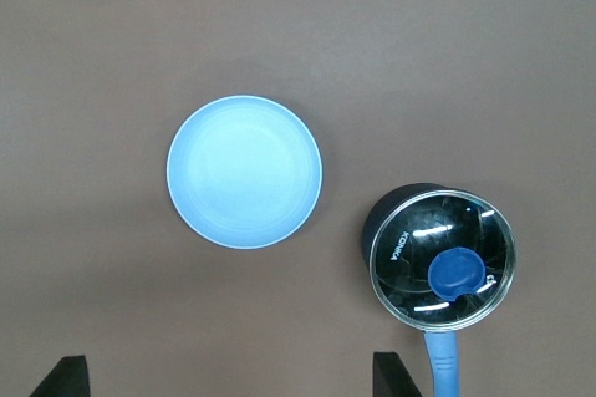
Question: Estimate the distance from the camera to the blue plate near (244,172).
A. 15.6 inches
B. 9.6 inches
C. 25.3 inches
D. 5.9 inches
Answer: C

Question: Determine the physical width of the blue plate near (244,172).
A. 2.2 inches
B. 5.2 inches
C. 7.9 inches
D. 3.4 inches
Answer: C

